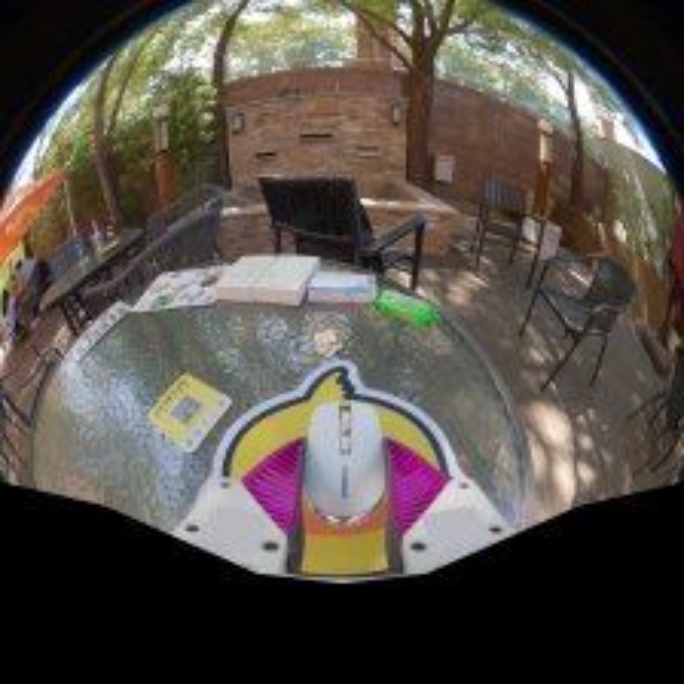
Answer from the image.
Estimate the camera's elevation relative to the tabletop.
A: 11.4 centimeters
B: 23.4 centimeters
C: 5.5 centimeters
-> B: 23.4 centimeters
